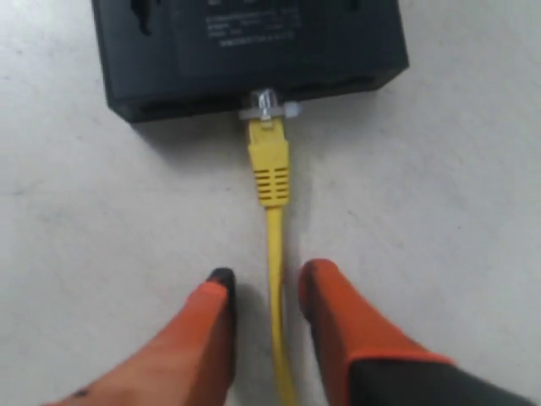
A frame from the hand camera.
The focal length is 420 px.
sideways move needed to align with the black network box at (244, 52)?
left: 0.3 inches
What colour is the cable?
The cable is yellow.
How far away along the pointing direction is the black network box at (244, 52) from the gripper fingertips?
roughly 0.5 inches
To have my jaws aim straight at the black network box at (244, 52), which way in my camera view: up or down?
up
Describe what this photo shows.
A black box lies on a pale surface with a yellow cable plugged into its near side. The cable runs down between the two orange and black fingers of a gripper, which are blurry at the bottom of the photo.
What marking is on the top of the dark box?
It has a few lines of small, pale printed text that are too blurry to read.
